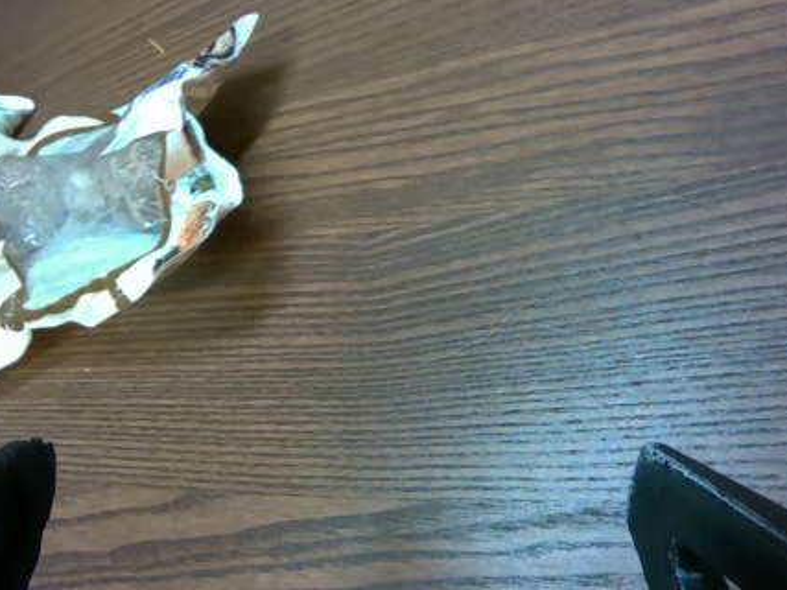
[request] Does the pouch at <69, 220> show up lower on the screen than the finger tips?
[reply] No.
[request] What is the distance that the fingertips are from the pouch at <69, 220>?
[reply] The Euclidean distance from the gripper fingertips to the pouch at <69, 220> is 7 inches.
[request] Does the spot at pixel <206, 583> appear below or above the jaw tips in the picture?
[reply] In the picture, the spot at pixel <206, 583> is below the jaw tips.
